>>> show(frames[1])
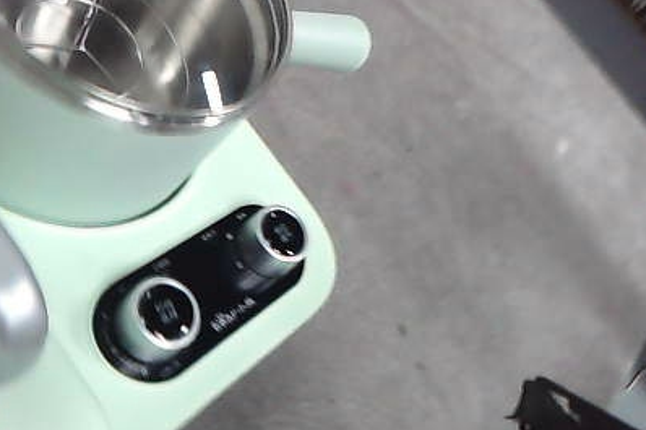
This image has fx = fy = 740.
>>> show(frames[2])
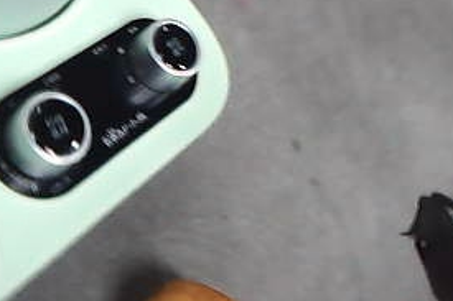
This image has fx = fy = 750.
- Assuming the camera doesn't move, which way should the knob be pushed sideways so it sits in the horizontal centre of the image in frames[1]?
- right
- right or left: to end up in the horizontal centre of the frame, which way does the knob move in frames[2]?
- right
